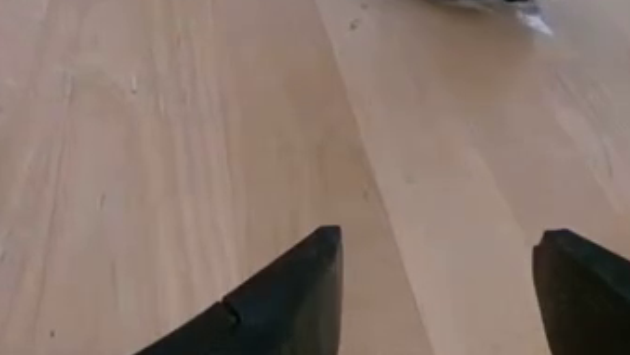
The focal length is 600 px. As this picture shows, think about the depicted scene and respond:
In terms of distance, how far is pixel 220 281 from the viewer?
0.164m

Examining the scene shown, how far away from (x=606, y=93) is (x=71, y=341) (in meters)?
0.253

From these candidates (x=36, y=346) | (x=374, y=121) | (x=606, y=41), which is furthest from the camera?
(x=606, y=41)

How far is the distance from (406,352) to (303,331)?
0.298 feet

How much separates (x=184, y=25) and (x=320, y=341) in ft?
0.589

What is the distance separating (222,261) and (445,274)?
6.6 cm

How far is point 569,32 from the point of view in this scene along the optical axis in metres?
0.321

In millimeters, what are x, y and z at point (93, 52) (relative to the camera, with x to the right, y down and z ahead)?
(-76, -43, 215)

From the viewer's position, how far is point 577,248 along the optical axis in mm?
91

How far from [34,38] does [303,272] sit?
0.169 m

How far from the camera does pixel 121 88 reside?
0.206 metres

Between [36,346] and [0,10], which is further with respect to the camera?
[0,10]

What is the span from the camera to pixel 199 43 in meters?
0.233

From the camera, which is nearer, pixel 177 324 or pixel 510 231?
pixel 177 324

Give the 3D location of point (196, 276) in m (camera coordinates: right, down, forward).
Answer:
(-0.030, 0.025, 0.163)

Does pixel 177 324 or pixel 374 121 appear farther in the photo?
pixel 374 121

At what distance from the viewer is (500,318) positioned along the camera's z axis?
174 millimetres

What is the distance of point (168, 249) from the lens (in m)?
0.166

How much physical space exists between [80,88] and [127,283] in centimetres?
7.6

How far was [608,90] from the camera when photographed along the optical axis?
285mm

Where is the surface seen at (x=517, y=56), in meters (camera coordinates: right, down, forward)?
(0.099, -0.059, 0.285)

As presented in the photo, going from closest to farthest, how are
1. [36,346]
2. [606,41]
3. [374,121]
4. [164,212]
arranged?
[36,346], [164,212], [374,121], [606,41]

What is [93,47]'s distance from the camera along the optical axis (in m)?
0.217
